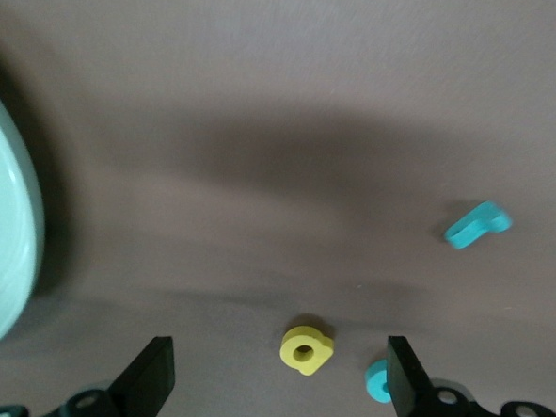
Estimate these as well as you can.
Question: gripper-frame offset to the green plate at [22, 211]? I need it in metres. Answer in a sentence.
Answer: To touch the green plate, the robot must shift its gripper 0.103 m to the left, 0.062 m up and 0.014 m back.

